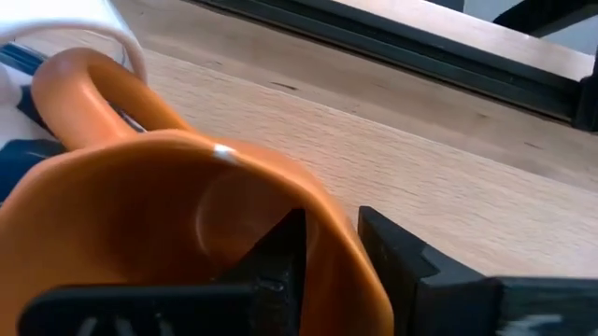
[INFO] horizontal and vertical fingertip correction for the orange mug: Left by 6.5 cm, up by 0.7 cm
